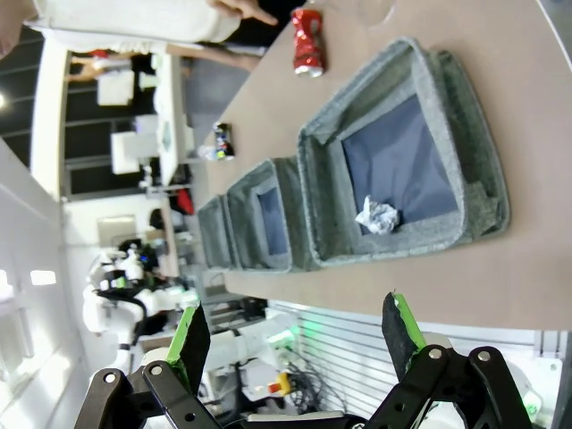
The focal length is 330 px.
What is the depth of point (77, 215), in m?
5.289
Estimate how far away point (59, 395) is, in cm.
286.0
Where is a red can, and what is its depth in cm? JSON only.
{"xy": [308, 40], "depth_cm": 50.6}
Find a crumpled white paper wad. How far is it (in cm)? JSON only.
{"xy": [378, 216], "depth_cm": 44.4}
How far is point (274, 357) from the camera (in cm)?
104.3
